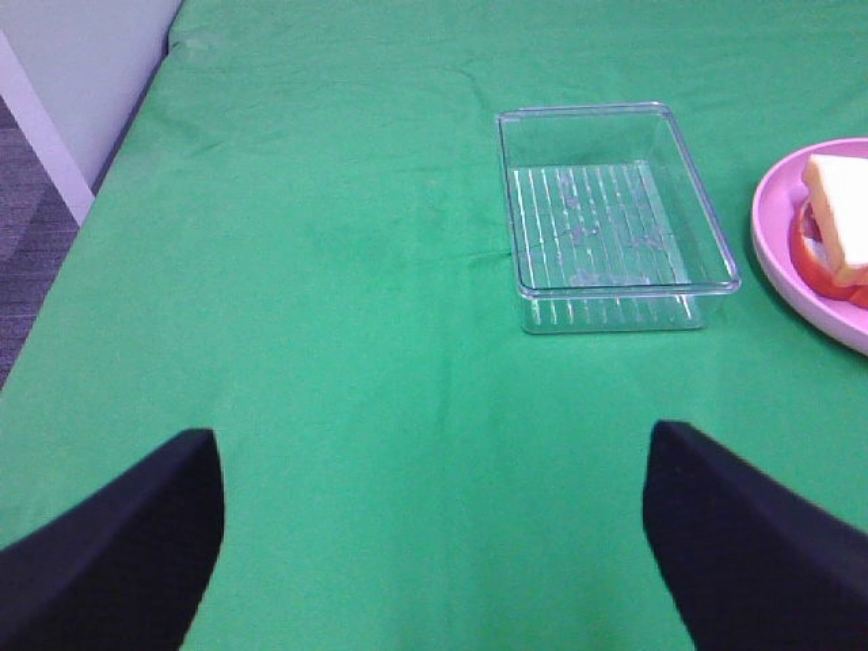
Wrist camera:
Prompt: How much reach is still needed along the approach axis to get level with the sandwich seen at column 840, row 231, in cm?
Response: approximately 30.5 cm

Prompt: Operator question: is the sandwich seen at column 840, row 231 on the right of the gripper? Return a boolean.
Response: true

